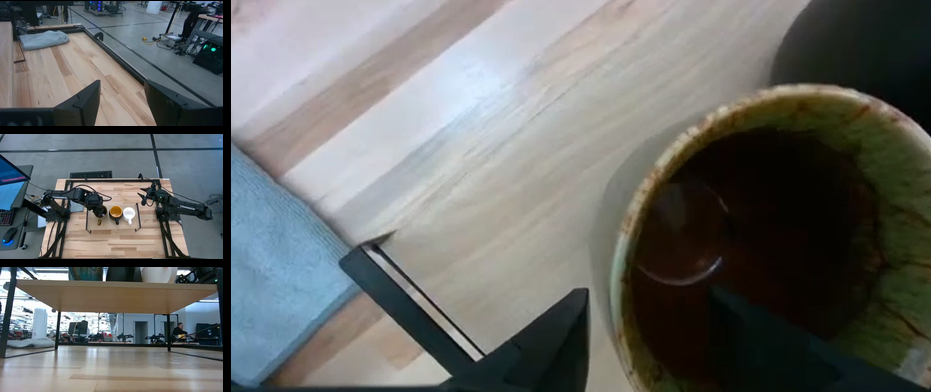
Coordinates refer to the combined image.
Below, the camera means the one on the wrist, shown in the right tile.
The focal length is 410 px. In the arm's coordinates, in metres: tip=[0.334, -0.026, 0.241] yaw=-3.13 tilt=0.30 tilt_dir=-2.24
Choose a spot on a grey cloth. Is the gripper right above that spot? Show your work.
Grey cloth: at (259, 254)
Going straight down, the gripper lands at: (588, 247)
Offset right in the image ≈ -0.227 m
Offset up in the image ≈ -0.019 m
Image right, in the arm's axes = (cos(yaw), sin(yaw)) = (cos(-3.13), sin(-3.13)) = (-1.000, -0.012)
Image up, in the arm's axes = (-sin(yaw), cos(yaw)) = (0.012, -1.000)
Move = offset right × image right + offset up × image up = -0.227 × (-1.000, -0.012) + (-0.019) × (0.012, -1.000) = (0.227, 0.022) m
New position = tip + move = (0.334, -0.026) + (0.227, 0.022) = (0.561, -0.004) m
Length of the move = √(0.227² + 0.022²) = 0.228 m
Lined up (within 0.02 m)? 0.228 ≥ 0.02, so no
